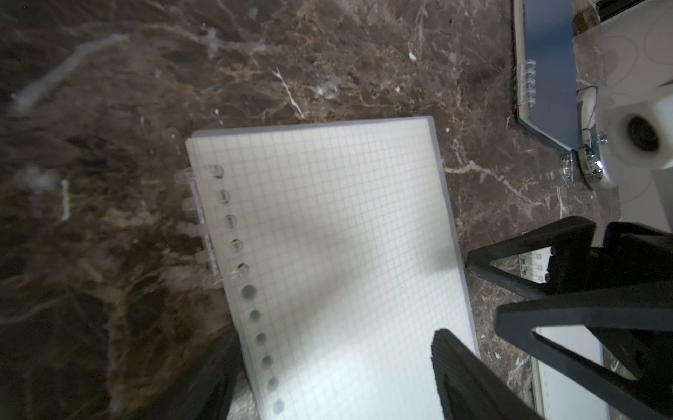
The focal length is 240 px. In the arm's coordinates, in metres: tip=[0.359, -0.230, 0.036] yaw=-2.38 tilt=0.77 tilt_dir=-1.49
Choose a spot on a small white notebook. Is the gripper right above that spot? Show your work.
Small white notebook: at (323, 202)
Going straight down, the gripper lands at: (309, 323)
Error right in the picture ≈ 0.008 m
Error up in the picture ≈ 0.056 m
Picture right, in the arm's axes = (cos(yaw), sin(yaw)) = (cos(-2.38), sin(-2.38)) = (-0.724, -0.690)
Picture up, in the arm's axes = (-sin(yaw), cos(yaw)) = (0.690, -0.724)
Move = error right × picture right + error up × picture up = 0.008 × (-0.724, -0.690) + 0.056 × (0.690, -0.724) = (0.033, -0.046) m
Target = tip + move = (0.359, -0.230) + (0.033, -0.046) = (0.392, -0.276) m
Length of the move = √(0.033² + (-0.046)²) = 0.057 m
Lined up (within 0.02 m)? 0.057 ≥ 0.02, so no
